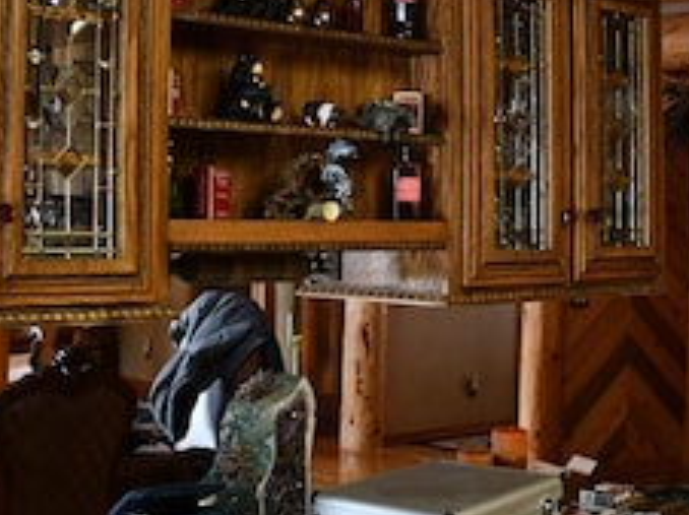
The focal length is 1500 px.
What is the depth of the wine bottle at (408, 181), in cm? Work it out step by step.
Opposite edges: (408, 143), (409, 220)
True size ≈ 18.0 cm
Apparent size = √((409 − 408)² + (220 − 143)²) = 77 px
Distance = focal length × true size / apparent size = 1500 × 18.0 / 77 = 350.6 cm
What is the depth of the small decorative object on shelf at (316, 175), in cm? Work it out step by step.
Opposite edges: (267, 188), (355, 188)
True size ≈ 20.0 cm
Apparent size = 355 − 267 = 88 px
Distance = focal length × true size / apparent size = 1500 × 20.0 / 88 = 340.9 cm
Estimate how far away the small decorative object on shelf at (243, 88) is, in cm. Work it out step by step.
Opposite edges: (249, 53), (249, 123)
True size ≈ 15.3 cm
Apparent size = 123 − 53 = 70 px
Distance = focal length × true size / apparent size = 1500 × 15.3 / 70 = 327.9 cm
